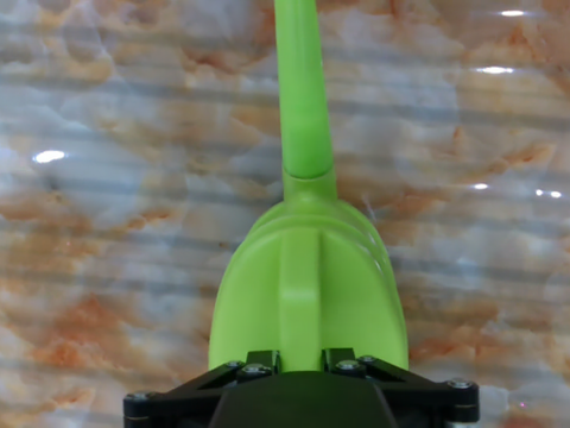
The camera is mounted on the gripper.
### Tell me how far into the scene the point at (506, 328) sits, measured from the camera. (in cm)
42.9

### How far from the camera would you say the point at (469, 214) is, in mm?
421

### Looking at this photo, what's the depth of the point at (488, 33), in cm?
40.2

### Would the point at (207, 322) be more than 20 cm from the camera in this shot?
Yes.

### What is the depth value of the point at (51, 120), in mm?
448

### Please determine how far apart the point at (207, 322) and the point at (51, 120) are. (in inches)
8.2

